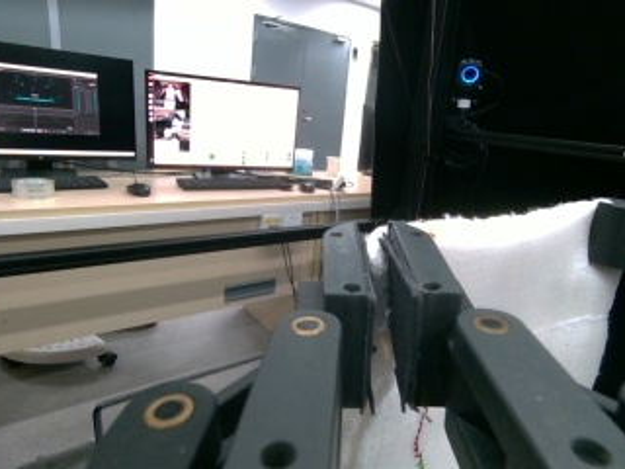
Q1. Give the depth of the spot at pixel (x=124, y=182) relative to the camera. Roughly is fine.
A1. About 151 centimetres.

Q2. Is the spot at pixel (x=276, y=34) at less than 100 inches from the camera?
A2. No

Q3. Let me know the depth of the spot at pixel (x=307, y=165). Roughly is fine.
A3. 202 centimetres, roughly.

